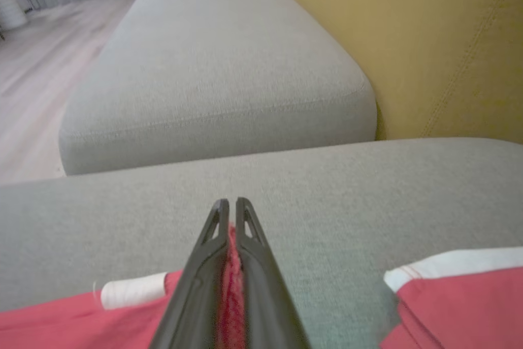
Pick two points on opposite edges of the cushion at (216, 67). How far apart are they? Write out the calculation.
True size ~ 49.2 cm
Edge pixels: (80, 83), (346, 52)
Size in the image = sqrt((346 - 80)**2 + (83 - 52)**2) = 268 px
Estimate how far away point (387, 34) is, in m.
0.387
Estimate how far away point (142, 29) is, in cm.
58.5
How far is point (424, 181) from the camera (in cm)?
21.7
